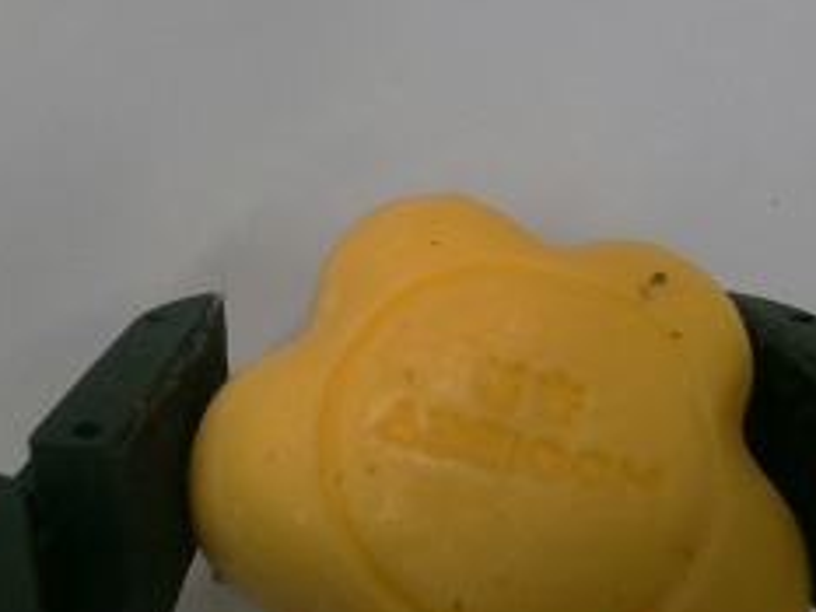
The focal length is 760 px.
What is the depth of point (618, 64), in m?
0.142
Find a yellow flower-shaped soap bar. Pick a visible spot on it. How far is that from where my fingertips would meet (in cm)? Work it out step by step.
Where the fingertips would meet: pixel (453, 351), depth ≈ 11.4 cm
Yellow flower-shaped soap bar: pixel (488, 505), depth ≈ 6.8 cm
Ahead = object depth - fingertip depth = 6.8 - 11.4 = -4.6 cm
Right of the fingertips ≈ -0.1 cm
Down from the fingertips ≈ 1.1 cm
Total distance = √(ahead² + right² + down²) = √((-4.6)² + (-0.1)² + 1.1²) = 4.7 cm
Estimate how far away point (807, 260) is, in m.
0.134
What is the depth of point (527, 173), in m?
0.135
